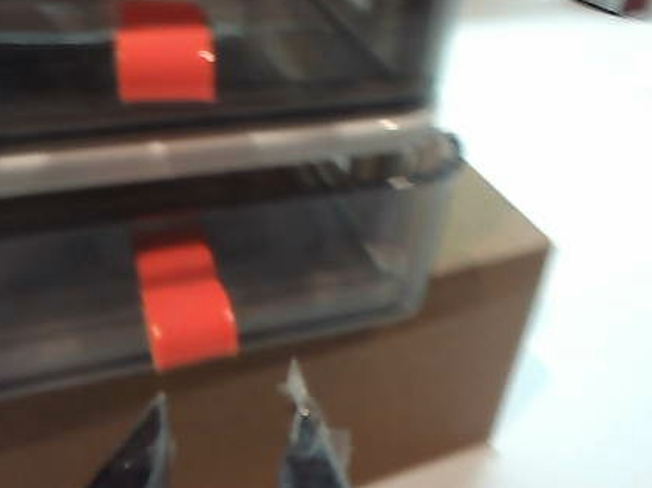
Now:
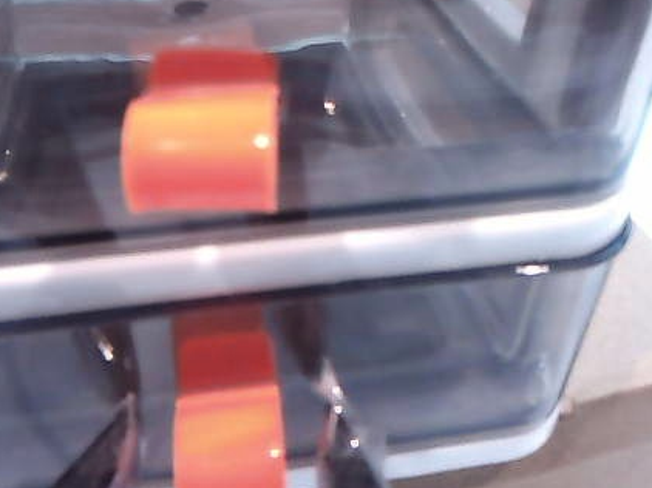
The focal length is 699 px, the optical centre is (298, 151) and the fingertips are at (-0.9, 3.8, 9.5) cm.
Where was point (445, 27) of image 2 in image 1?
[313, 2]
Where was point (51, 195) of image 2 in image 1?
[37, 106]
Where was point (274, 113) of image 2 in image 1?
[210, 40]
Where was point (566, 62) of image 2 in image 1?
[396, 26]
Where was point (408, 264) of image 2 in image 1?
[301, 156]
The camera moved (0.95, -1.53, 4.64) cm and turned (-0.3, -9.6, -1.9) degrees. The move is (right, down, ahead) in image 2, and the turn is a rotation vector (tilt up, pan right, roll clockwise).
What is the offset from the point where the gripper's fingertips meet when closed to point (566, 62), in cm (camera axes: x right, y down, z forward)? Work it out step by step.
Match in image 1: (396, 26)
Lens distortion: small
With the camera's turn undone = (396, 26) rotated by (0.3, 9.6, 1.9) degrees = (524, 23)
Parallax in x = 524 - 566 = -42 px
Pixels from centre = 524 - 298 = 226 px
Depth = (focal length × move right - pixels from centre × move ahead) / parallax = (699 × 0.95 - 226 × 4.64) / (-42) = (664.05 - 1048.64) / (-42) = -384.59 / (-42) = 9.2 cm
Right of the camera = (x - centre x) × depth / focal length = (566 - 298) × 9.2 / 699 = 3.5 cm
Down from the camera = (y - centre y) × depth / focal length = (62 - 151) × 9.2 / 699 = -1.2 cm
From the fingertips = (right, down, depth) - fingertips = (3.5, -1.2, 9.2) - (-0.9, 3.8, 9.5) = (4.4, -5.0, -0.3) cm
Is that point where the fingertips would close? no
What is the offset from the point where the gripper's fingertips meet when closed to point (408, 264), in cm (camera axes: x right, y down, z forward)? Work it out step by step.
Match in image 1: (301, 156)
Lens distortion: small
With the camera's turn undone = (301, 156) rotated by (0.3, 9.6, 1.9) degrees = (419, 154)
Parallax in y = 154 - 264 = -110 px
Pixels from centre = 154 - 151 = 3 px
Depth = (focal length × move down - pixels from centre × move ahead) / parallax = (699 × (-1.53) - 3 × 4.64) / (-110) = (-1069.47 - 13.92) / (-110) = -1083.39 / (-110) = 9.8 cm
Right of the camera = (x - centre x) × depth / focal length = (408 - 298) × 9.8 / 699 = 1.5 cm
Down from the camera = (y - centre y) × depth / focal length = (264 - 151) × 9.8 / 699 = 1.6 cm
From the fingertips = (right, down, depth) - fingertips = (1.5, 1.6, 9.8) - (-0.9, 3.8, 9.5) = (2.4, -2.2, 0.3) cm
Is that point where the fingertips would close? no
